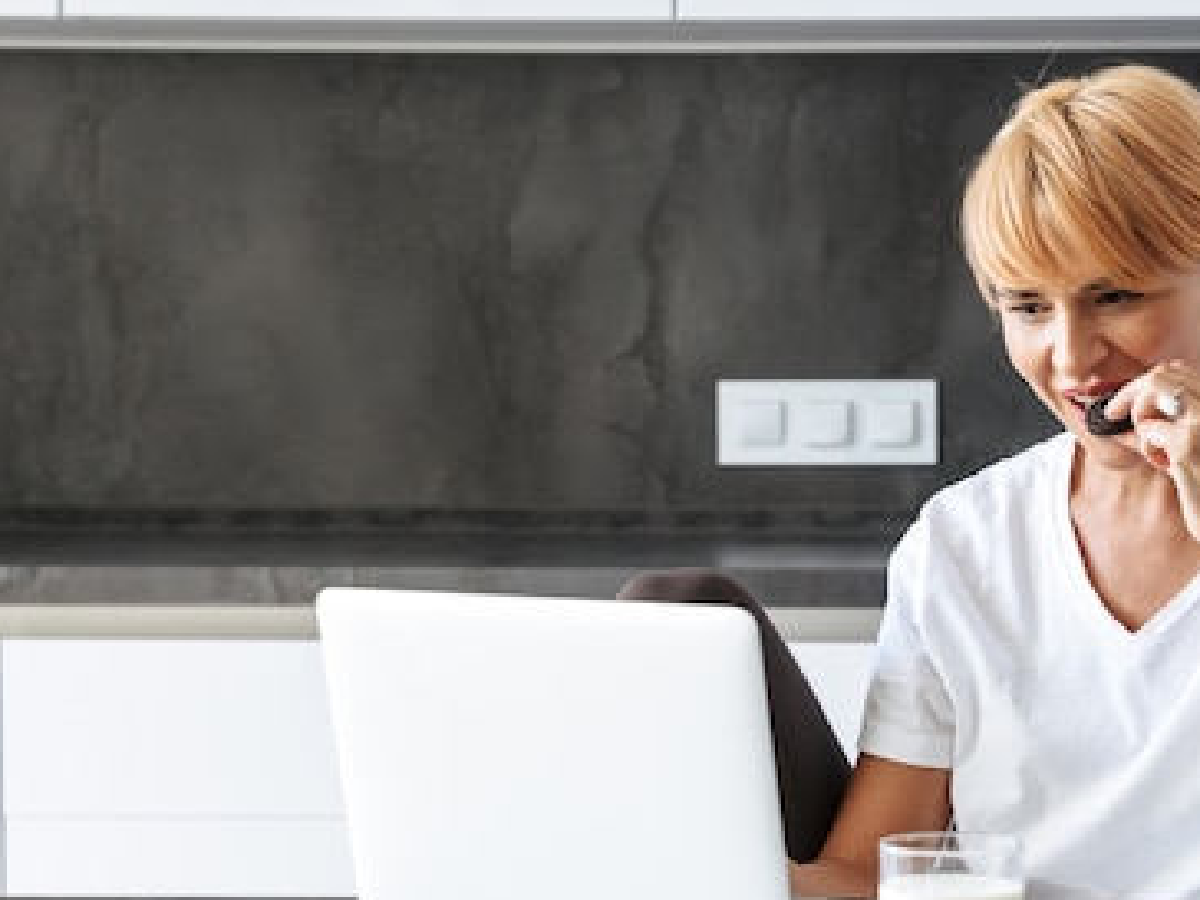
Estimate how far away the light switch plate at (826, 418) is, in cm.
368.0
